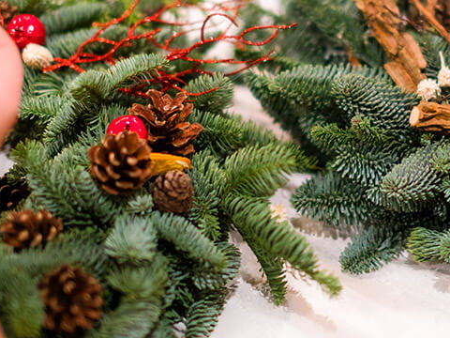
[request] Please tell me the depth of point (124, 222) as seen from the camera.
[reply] around 41.6 cm
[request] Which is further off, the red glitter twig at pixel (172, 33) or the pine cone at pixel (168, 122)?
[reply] the red glitter twig
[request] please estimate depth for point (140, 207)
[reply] around 42.0 cm
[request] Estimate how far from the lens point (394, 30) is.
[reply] around 53.3 cm
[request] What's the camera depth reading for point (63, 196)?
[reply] around 41.9 cm
